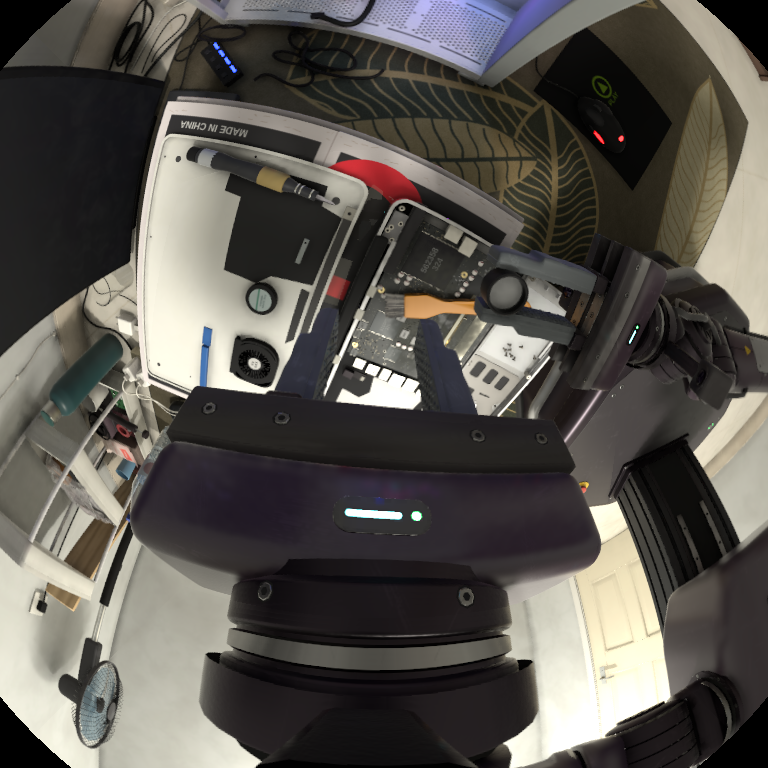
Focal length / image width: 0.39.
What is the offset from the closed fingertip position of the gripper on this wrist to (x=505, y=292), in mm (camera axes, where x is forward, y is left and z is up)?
(1, -76, 25)

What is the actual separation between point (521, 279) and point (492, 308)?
0.025m

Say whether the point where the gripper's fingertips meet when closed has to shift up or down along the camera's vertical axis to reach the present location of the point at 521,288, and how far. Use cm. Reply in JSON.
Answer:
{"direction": "up", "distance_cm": 2.8}

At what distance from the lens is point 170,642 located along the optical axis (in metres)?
0.842

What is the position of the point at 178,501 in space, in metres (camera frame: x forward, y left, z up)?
(0.047, 0.042, -0.024)

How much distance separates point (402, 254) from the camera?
24.1 cm

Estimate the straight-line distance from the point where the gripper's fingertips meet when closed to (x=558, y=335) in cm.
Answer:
12.6

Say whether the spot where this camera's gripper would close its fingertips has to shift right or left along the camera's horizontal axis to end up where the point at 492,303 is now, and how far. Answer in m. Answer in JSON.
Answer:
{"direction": "right", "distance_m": 0.069}

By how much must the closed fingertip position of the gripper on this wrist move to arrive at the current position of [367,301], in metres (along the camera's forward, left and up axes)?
(0.108, 0.012, 0.047)

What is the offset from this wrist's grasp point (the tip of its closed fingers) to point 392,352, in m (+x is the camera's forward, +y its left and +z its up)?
(0.148, -0.012, 0.003)

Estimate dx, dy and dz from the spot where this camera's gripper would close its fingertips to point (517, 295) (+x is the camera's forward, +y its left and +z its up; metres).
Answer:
(0.002, -0.085, 0.024)

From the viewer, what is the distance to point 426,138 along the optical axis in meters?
0.334

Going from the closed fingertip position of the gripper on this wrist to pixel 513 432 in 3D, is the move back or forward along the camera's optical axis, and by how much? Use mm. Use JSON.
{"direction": "back", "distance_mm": 84}

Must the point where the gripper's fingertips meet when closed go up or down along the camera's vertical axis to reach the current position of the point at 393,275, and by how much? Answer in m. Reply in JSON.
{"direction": "up", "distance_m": 0.069}

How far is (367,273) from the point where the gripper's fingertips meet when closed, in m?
0.111

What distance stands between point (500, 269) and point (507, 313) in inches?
1.06

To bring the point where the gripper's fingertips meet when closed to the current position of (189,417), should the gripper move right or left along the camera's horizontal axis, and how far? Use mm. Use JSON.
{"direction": "left", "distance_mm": 47}

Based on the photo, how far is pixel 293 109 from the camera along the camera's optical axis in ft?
0.976

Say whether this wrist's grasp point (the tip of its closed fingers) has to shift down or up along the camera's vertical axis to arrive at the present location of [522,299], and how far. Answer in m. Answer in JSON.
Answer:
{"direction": "up", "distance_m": 0.021}

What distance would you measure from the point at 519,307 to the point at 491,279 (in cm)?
2.5
